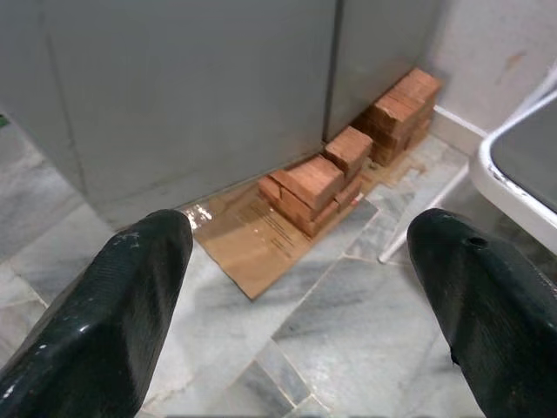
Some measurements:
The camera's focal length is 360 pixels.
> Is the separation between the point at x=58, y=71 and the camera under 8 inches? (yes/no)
No.
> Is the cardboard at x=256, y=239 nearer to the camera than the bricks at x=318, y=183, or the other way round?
The bricks.
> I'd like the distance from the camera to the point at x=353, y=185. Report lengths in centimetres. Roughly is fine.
87 centimetres.
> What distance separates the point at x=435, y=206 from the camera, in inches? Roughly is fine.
28 inches.
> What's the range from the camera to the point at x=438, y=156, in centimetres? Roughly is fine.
100 centimetres.
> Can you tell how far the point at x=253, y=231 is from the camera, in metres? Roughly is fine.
0.88 metres.
